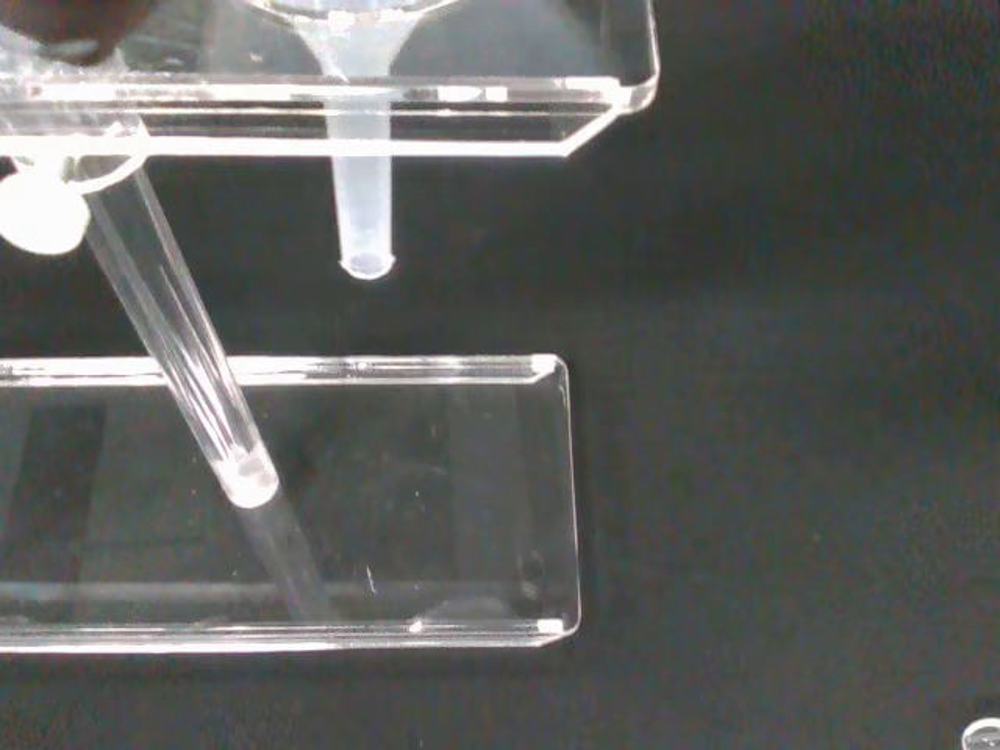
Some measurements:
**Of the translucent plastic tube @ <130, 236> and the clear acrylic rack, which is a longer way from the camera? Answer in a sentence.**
The clear acrylic rack is the farther one.

